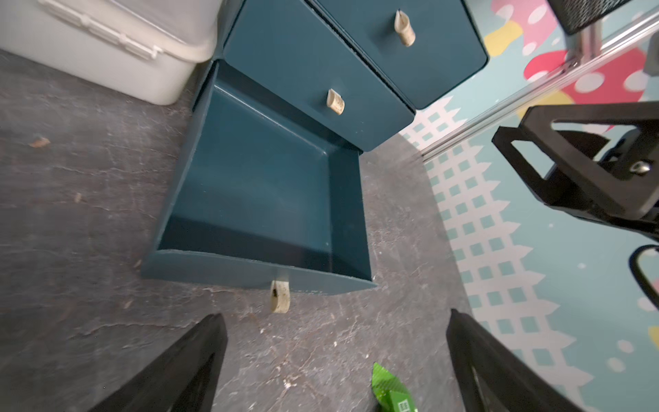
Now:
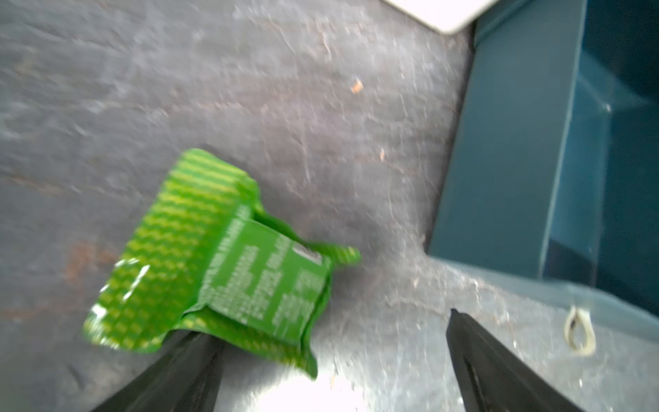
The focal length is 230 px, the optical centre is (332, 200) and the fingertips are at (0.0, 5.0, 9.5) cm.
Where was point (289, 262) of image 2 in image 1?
out of view
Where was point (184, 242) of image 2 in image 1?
out of view
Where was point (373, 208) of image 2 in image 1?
[61, 246]
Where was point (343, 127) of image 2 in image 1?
[15, 177]
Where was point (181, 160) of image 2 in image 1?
out of view
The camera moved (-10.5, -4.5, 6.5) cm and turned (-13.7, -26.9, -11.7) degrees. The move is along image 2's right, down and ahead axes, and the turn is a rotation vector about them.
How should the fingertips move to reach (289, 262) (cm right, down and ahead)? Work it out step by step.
In image 1: out of view, so can't triangulate
Estimated depth ≈ 9.2 cm
Right of the camera ≈ -1.7 cm
Down from the camera ≈ 2.3 cm
Offset = (right, down, depth) − fingertips = (-1.7, 2.3, 9.2) − (0.0, 5.0, 9.5) = (-1.7, -2.7, -0.3) cm
Is that point where the fingertips would close? no
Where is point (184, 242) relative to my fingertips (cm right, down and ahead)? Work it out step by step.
In image 1: out of view, so can't triangulate
Estimated depth ≈ 8.2 cm
Right of the camera = (x − centre x) × depth / focal length = (184 − 332) × 8.2 / 230 = -5.3 cm
Down from the camera = (y − centre y) × depth / focal length = (242 − 200) × 8.2 / 230 = 1.5 cm
Offset = (right, down, depth) − fingertips = (-5.3, 1.5, 8.2) − (0.0, 5.0, 9.5) = (-5.3, -3.5, -1.3) cm
Is that point where the fingertips would close? no
